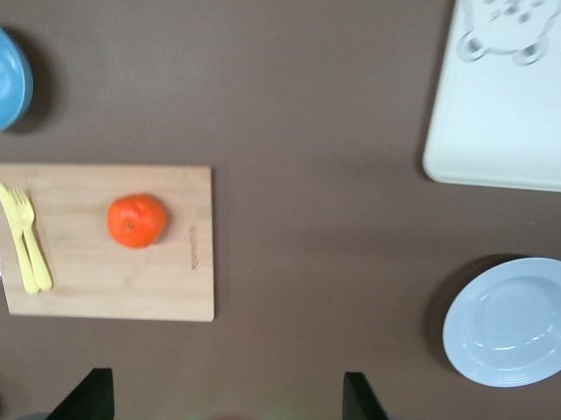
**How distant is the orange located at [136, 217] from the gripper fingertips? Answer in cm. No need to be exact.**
38 cm

